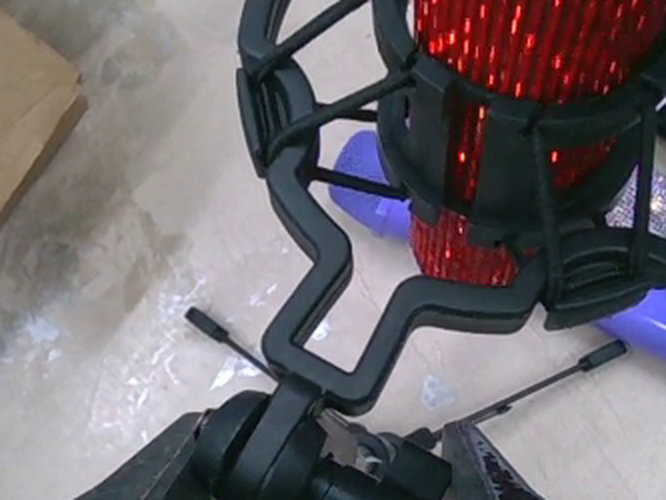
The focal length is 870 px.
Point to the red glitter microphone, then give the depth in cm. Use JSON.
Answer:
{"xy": [539, 23], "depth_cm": 11.7}

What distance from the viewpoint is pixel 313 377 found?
0.125m

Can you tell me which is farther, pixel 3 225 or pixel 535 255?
pixel 3 225

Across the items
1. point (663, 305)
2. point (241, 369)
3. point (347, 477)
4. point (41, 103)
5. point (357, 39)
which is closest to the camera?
point (347, 477)

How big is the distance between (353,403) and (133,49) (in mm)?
394

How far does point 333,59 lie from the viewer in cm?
46.5

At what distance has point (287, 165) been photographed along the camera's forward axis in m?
0.142

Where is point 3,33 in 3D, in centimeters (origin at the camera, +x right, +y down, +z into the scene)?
(-13.0, -8.5, 35.1)

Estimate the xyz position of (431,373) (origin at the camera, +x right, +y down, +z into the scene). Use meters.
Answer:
(0.049, 0.061, 0.423)

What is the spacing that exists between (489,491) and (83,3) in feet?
1.467

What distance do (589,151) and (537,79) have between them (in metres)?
0.020

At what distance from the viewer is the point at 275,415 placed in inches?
4.85

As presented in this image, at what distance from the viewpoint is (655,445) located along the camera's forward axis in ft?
1.320

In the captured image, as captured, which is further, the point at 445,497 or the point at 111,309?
the point at 111,309

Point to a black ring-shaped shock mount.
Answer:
[579,289]

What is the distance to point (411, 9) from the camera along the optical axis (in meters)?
0.144

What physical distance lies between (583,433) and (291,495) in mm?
321

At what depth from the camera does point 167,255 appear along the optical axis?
45.3cm

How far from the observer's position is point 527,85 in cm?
12.7
